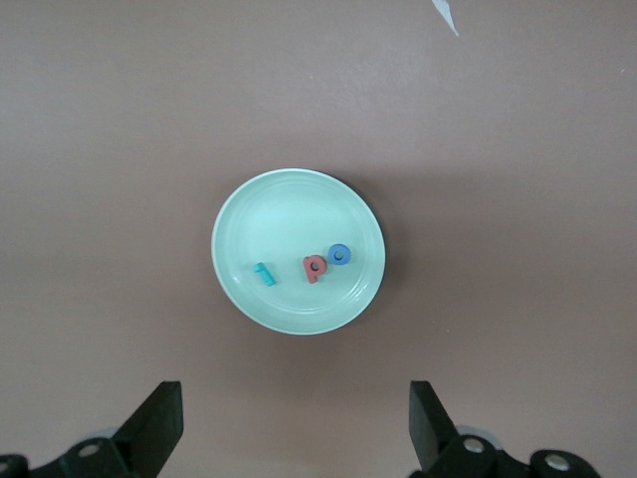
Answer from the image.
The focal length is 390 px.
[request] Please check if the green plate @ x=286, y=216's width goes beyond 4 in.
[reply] Yes.
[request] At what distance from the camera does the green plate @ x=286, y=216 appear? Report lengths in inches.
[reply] 17.6 in.
